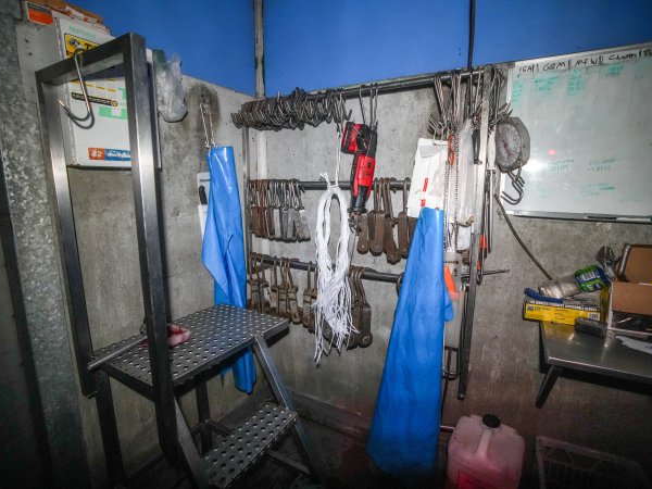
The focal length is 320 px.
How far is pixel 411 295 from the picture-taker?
5.75 ft

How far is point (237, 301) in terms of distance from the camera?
2137mm

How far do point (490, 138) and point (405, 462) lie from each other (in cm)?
185

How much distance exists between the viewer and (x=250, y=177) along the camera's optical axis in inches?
93.5

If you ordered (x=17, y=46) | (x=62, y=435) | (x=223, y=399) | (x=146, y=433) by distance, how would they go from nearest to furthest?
(x=17, y=46), (x=62, y=435), (x=146, y=433), (x=223, y=399)

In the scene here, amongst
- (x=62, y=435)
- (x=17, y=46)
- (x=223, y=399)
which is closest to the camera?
(x=17, y=46)

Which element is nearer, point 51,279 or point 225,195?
point 51,279

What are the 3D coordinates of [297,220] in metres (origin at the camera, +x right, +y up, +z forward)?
(-0.19, 0.17, 2.16)

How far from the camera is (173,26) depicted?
1820mm

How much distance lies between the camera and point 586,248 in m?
1.66

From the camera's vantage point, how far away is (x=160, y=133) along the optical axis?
179cm

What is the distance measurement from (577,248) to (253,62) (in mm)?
2429

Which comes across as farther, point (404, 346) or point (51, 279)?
point (404, 346)

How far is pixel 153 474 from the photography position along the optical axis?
194 centimetres

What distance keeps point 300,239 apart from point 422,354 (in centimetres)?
108

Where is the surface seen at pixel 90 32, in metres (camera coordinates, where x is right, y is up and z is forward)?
(-0.96, 0.87, 1.31)

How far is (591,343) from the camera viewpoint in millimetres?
1466

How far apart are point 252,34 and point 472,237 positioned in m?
2.10

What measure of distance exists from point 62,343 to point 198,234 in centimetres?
88

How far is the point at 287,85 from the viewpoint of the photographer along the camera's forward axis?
7.54ft

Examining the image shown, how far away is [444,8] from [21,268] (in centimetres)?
240

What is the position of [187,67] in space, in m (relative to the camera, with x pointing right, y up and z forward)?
(-0.83, 1.06, 1.93)

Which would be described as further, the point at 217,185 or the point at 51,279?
the point at 217,185
